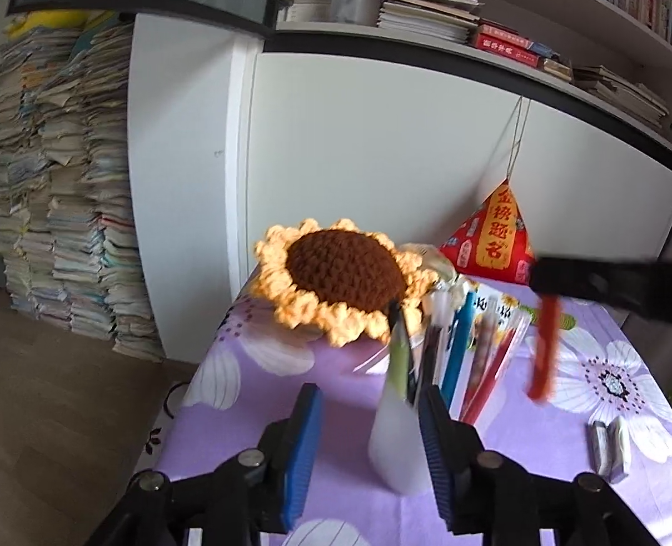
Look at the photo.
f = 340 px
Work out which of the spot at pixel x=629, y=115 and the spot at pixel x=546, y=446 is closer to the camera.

The spot at pixel x=546, y=446.

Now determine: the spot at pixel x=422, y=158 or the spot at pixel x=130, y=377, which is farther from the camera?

The spot at pixel x=130, y=377.

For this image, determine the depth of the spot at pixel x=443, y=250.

Approximately 23.1 in.

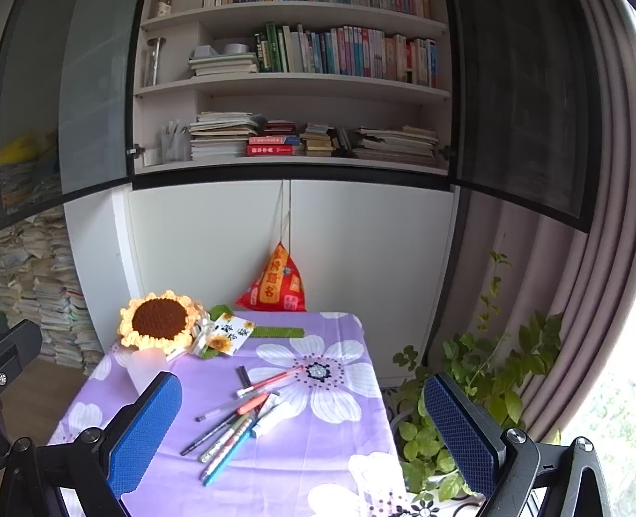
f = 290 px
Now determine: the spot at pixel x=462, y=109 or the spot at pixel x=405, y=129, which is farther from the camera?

The spot at pixel x=405, y=129.

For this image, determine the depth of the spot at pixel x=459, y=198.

Approximately 33.9 in.

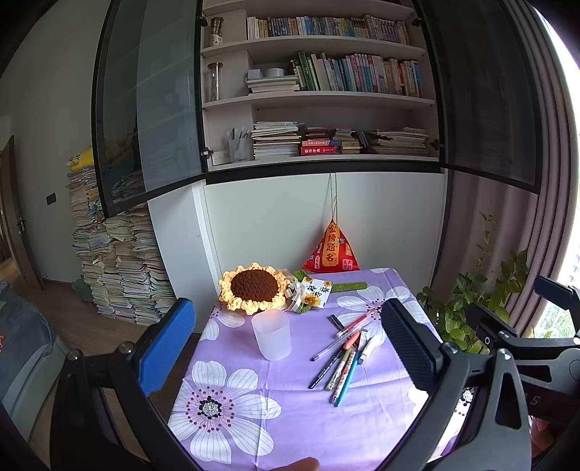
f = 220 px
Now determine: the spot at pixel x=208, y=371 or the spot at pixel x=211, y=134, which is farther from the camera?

The spot at pixel x=211, y=134.

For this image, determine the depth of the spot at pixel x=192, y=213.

Approximately 31.6 in.

